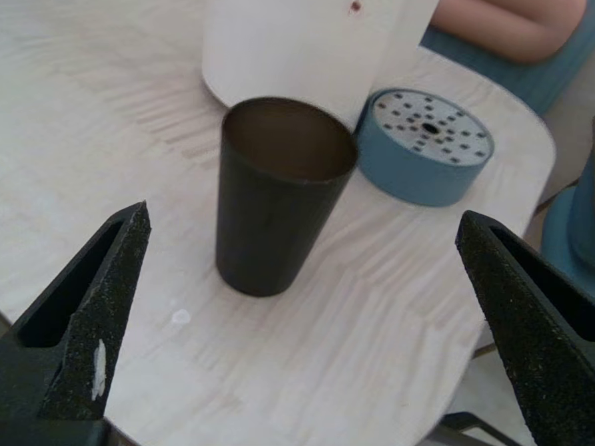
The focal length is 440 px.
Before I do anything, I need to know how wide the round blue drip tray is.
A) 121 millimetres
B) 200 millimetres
A) 121 millimetres
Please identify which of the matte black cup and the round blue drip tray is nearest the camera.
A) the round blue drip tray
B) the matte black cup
B) the matte black cup
